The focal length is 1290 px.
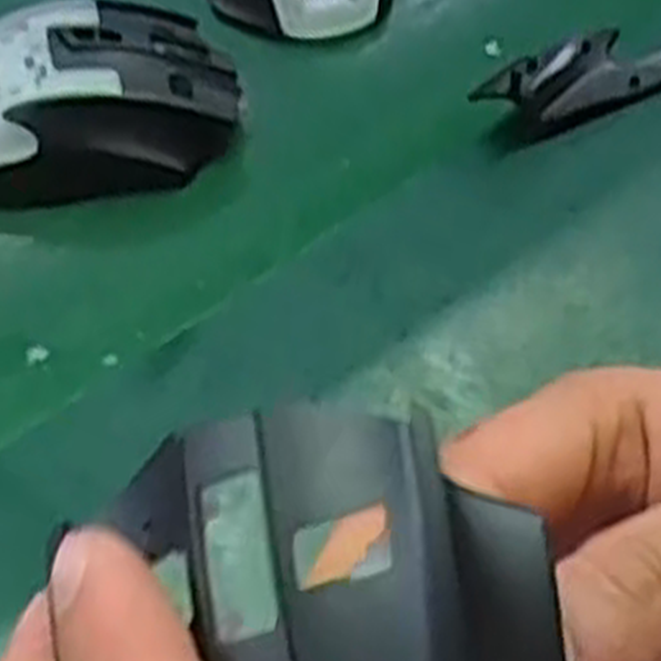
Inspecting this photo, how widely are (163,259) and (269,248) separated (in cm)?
3.6

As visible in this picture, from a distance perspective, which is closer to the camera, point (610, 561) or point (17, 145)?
point (610, 561)

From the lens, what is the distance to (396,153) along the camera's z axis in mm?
449

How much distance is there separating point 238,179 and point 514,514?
0.939 feet

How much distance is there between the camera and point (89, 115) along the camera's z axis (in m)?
0.439

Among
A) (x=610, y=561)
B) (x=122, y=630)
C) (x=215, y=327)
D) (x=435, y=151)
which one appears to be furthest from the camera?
(x=435, y=151)

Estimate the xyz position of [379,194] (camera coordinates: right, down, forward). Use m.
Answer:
(0.017, -0.045, 0.438)

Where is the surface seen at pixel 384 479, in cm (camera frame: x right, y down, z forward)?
(0.8, 2.1, 18.2)

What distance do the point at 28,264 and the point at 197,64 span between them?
9.2 centimetres

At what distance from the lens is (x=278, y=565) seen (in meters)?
0.176

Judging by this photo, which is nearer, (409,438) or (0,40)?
(409,438)

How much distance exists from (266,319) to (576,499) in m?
0.196

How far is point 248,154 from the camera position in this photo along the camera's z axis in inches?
18.38

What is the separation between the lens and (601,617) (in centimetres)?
20.1

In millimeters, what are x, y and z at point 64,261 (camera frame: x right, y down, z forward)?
(-89, -23, 445)

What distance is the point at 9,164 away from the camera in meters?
0.441

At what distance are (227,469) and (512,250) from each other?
26.0 cm

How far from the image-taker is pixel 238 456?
18.3 centimetres

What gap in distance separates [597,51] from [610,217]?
71 millimetres

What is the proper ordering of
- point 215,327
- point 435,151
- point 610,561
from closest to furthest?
point 610,561 → point 215,327 → point 435,151

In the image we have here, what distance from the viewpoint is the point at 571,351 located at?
15.99 inches

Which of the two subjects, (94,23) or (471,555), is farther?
(94,23)

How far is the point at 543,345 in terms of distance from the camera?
404mm
